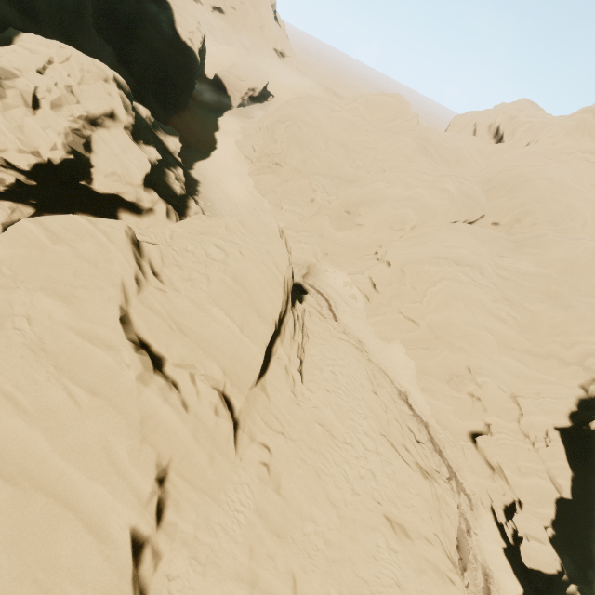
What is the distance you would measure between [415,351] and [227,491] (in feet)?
73.6

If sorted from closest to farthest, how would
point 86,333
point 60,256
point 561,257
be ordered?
point 86,333 → point 60,256 → point 561,257

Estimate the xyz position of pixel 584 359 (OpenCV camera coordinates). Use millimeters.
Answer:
(22068, 4757, 22891)

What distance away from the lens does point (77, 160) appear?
1939 cm

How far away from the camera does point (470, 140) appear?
41938 millimetres

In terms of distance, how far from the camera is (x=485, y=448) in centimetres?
2188

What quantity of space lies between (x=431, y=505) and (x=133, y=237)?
17364 mm

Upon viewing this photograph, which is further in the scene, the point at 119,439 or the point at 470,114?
the point at 470,114

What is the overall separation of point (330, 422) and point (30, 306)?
12.0 metres

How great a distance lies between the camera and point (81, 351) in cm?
823

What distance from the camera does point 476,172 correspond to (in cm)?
3859

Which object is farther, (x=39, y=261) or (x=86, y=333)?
(x=39, y=261)

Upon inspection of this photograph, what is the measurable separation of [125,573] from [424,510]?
12.2 metres

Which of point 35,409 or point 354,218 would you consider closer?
point 35,409

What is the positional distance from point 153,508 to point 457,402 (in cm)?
2455

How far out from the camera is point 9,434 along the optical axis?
730 cm

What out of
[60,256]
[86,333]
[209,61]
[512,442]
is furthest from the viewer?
[209,61]

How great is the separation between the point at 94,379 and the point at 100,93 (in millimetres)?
24112

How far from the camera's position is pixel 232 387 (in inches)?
436

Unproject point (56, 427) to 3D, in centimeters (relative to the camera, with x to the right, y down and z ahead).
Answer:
(-608, 327, 750)

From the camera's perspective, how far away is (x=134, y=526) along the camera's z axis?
24.2ft

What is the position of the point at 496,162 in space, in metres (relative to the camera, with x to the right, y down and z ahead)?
(23.52, -15.96, 35.09)

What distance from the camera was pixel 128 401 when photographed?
7.90 metres
